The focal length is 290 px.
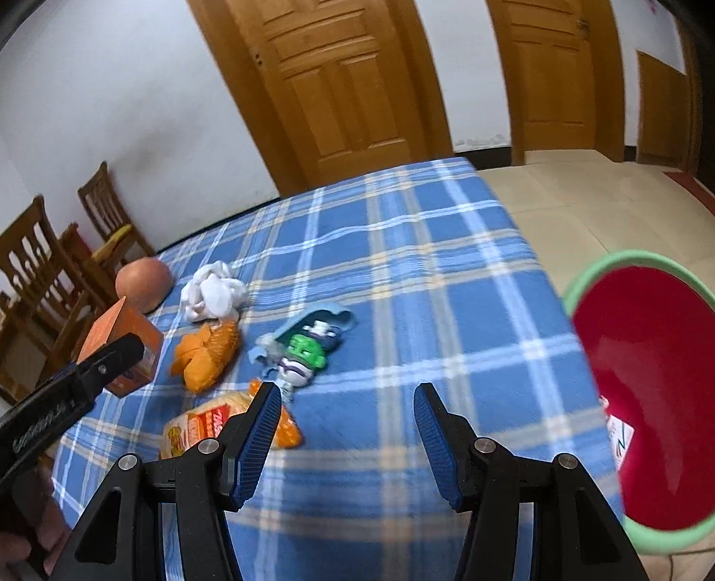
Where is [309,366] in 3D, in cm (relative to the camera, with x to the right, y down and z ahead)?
(-2.8, 4.4, 16.6)

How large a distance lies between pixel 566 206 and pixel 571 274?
474 millimetres

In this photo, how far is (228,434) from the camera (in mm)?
78

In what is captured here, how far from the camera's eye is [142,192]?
55.90 inches

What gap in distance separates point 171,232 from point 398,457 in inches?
80.93

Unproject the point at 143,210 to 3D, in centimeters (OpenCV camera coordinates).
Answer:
(-140.7, -56.3, 151.3)

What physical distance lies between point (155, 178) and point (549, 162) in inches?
93.19

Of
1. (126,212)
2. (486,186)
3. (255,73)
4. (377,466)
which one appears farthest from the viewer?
(126,212)

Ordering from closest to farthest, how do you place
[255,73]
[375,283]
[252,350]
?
[252,350] → [375,283] → [255,73]

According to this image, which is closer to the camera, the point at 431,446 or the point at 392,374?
the point at 431,446

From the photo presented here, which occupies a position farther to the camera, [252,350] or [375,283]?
[375,283]

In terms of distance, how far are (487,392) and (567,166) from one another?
1853 mm

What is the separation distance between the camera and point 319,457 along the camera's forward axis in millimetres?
136

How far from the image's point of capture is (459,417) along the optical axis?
0.087m

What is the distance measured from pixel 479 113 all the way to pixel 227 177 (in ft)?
4.604

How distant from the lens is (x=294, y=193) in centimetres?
164.3

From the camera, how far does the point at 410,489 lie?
0.368 ft

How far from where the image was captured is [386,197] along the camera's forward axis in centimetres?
29.9

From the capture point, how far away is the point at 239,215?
163.9 centimetres

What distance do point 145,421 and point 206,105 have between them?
5.095 feet

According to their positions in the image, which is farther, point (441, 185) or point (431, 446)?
point (441, 185)

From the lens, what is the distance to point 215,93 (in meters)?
1.099

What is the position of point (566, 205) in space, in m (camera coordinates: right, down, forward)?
(0.969, -0.416, 1.070)
